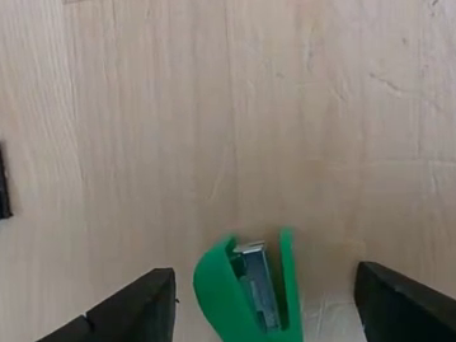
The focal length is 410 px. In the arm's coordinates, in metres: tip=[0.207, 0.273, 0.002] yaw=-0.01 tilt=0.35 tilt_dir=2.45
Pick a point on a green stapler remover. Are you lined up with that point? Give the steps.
Green stapler remover: at (255, 310)
Spot straight below the gripper: (264, 278)
Offset right in the image ≈ 0.000 m
Offset up in the image ≈ -0.005 m
Image right, in the arm's axes = (cos(yaw), sin(yaw)) = (cos(-0.01), sin(-0.01)) = (1.000, -0.010)
Image up, in the arm's axes = (-sin(yaw), cos(yaw)) = (0.010, 1.000)
Move = offset right · image right + offset up · image up = 0.000 · (1.000, -0.010) + (-0.005) · (0.010, 1.000) = (0.000, -0.005) m
Goal = tip + move = (0.207, 0.273) + (0.000, -0.005) = (0.207, 0.268) m
Distance to move = √(0.000² + (-0.005)²) = 0.005 m
Lined up (within 0.02 m)? 0.005 < 0.02, so yes
